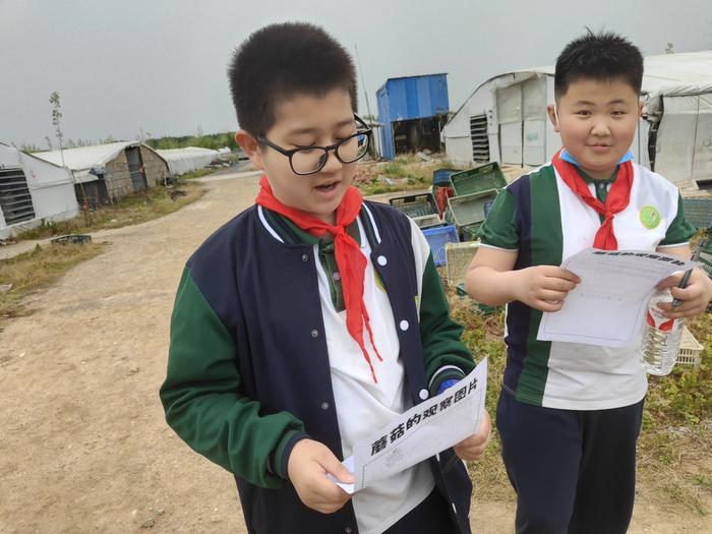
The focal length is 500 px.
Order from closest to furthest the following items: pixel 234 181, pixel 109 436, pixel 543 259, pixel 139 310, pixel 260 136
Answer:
pixel 260 136 → pixel 543 259 → pixel 109 436 → pixel 139 310 → pixel 234 181

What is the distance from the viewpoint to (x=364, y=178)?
17.5 metres

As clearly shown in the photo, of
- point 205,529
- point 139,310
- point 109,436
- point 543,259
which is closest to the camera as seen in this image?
point 543,259

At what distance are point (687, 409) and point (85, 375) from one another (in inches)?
184

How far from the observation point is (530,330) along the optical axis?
1.58m

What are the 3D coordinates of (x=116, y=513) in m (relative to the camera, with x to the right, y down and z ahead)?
(-1.34, 1.38, 2.80)

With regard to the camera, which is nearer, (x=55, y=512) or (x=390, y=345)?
(x=390, y=345)

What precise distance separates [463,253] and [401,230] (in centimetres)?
389

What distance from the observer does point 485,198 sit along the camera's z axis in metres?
6.63

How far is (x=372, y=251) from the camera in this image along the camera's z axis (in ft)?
4.07

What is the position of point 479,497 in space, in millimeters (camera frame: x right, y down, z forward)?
(625, 1168, 2529)

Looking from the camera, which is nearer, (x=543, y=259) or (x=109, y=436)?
(x=543, y=259)

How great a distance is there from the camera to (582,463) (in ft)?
5.35

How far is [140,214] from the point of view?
1541 cm

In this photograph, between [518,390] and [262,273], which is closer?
[262,273]

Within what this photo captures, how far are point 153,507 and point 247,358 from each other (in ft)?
7.23

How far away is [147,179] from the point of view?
72.6ft

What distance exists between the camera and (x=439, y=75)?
76.7 ft

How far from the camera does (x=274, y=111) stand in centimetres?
107

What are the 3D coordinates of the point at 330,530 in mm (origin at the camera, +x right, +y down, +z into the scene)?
(-63, 636, 1206)

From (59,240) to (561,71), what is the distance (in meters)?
11.6

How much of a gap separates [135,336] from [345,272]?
4822mm

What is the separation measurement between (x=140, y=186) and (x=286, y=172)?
73.5 feet
